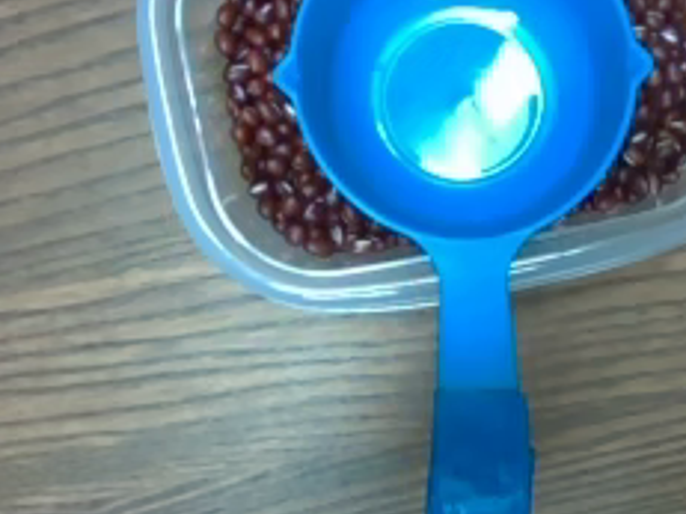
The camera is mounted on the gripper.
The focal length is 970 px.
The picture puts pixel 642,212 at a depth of 26.1 centimeters.
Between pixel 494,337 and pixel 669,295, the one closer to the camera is pixel 494,337.
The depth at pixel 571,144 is 25.2 centimeters.
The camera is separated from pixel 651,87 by 26.8 centimeters.
